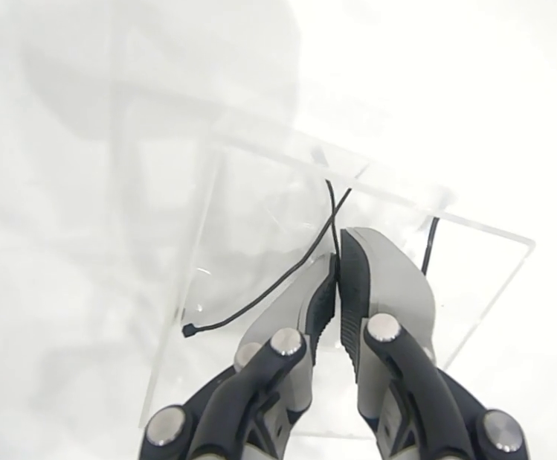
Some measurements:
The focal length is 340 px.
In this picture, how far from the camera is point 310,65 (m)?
I'd estimate 0.099 m.
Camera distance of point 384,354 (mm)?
Close to 68 mm.
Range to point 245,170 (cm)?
About 11.2 cm.
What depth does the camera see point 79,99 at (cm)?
It's roughly 10.3 cm from the lens.
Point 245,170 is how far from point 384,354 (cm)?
Best guess: 7.2 cm.
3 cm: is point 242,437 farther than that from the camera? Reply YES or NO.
YES
